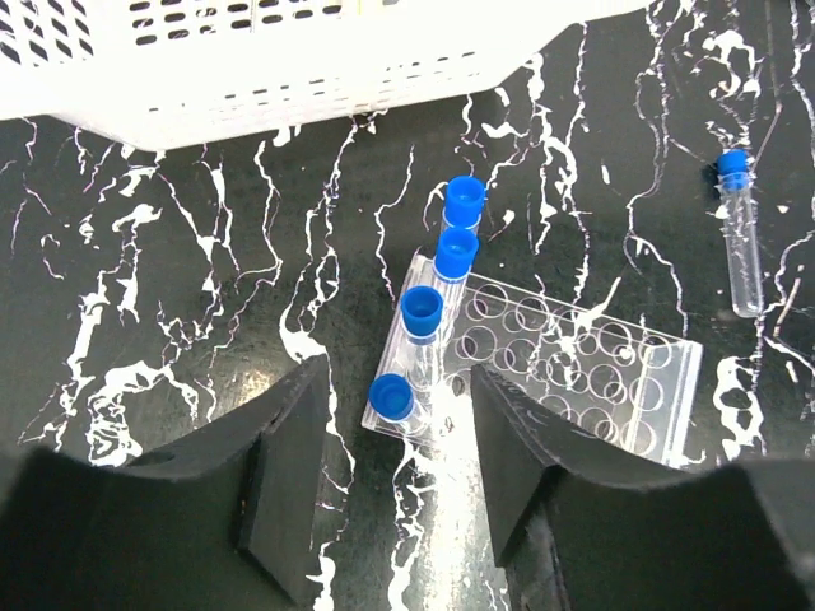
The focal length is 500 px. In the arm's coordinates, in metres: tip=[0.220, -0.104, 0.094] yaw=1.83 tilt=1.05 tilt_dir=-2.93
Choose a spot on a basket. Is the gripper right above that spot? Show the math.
Basket: at (320, 75)
Where the gripper would land: (402, 374)
Gap right in the image ≈ -0.027 m
Gap up in the image ≈ 0.086 m
Image right, in the arm's axes = (cos(yaw), sin(yaw)) = (cos(1.83), sin(1.83)) = (-0.256, 0.967)
Image up, in the arm's axes = (-sin(yaw), cos(yaw)) = (-0.967, -0.256)
Move = gap right · image right + gap up · image up = -0.027 · (-0.256, 0.967) + 0.086 · (-0.967, -0.256) = (-0.076, -0.048) m
Target = tip + move = (0.220, -0.104) + (-0.076, -0.048) = (0.144, -0.152) m
Length of the move = √((-0.076)² + (-0.048)²) = 0.090 m
Lined up (within 0.02 m)? 0.090 ≥ 0.02, so no
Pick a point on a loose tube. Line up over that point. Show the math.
Loose tube: at (740, 242)
Where the gripper would land: (402, 374)
Gap right in the image ≈ 0.187 m
Gap up in the image ≈ 0.078 m
Image right, in the arm's axes = (cos(yaw), sin(yaw)) = (cos(1.83), sin(1.83)) = (-0.256, 0.967)
Image up, in the arm's axes = (-sin(yaw), cos(yaw)) = (-0.967, -0.256)
Move = gap right · image right + gap up · image up = 0.187 · (-0.256, 0.967) + 0.078 · (-0.967, -0.256) = (-0.123, 0.161) m
Target = tip + move = (0.220, -0.104) + (-0.123, 0.161) = (0.097, 0.057) m
Length of the move = √((-0.123)² + 0.161²) = 0.203 m
Lined up to begin with (within 0.02 m)? 0.203 ≥ 0.02, so no
